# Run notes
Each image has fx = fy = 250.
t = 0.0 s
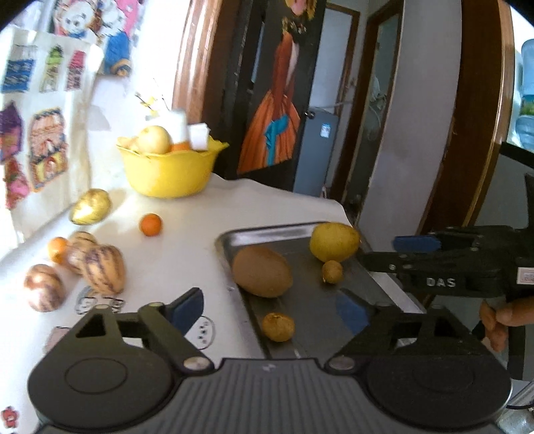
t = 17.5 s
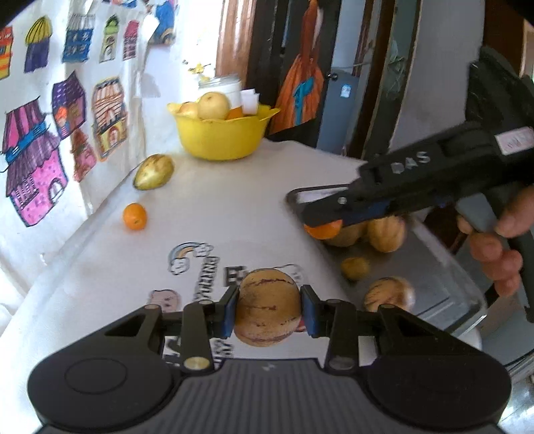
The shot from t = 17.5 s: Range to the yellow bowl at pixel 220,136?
397 mm

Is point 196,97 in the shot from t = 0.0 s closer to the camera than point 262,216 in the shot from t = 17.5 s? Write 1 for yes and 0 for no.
0

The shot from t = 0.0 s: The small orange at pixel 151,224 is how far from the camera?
314 mm

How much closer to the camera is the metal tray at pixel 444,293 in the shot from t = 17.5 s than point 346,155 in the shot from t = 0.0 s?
2002 mm

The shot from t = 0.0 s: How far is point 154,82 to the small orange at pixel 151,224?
337 mm

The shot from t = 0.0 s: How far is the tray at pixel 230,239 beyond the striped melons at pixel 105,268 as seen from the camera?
146 mm

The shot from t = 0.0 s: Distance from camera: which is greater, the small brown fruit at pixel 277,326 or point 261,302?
point 261,302

